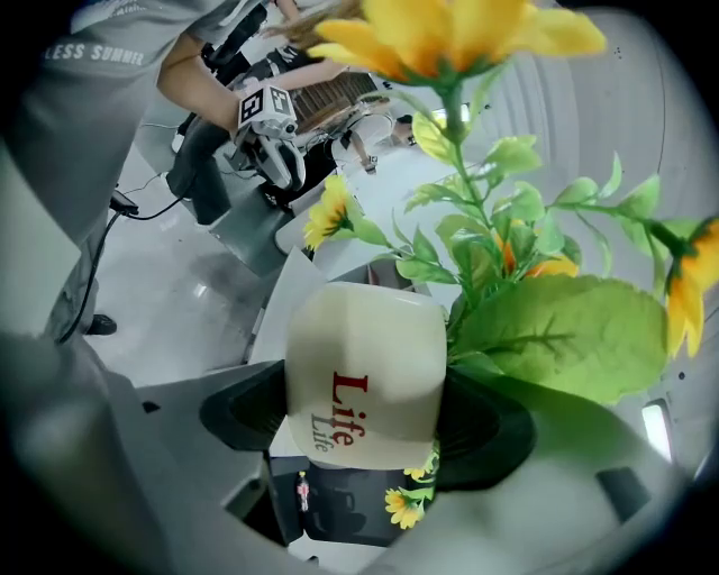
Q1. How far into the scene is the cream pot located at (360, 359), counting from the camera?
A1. Looks like 2.4 inches.

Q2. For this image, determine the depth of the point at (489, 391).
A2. The point at (489, 391) sits about 1.9 inches away.

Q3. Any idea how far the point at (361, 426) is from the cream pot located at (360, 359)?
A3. Estimated: 1.2 inches.

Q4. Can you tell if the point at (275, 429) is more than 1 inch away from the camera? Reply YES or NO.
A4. YES

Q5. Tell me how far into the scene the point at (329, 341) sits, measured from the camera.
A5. Roughly 2.6 inches.

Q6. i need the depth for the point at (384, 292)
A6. Looks like 2.8 inches.

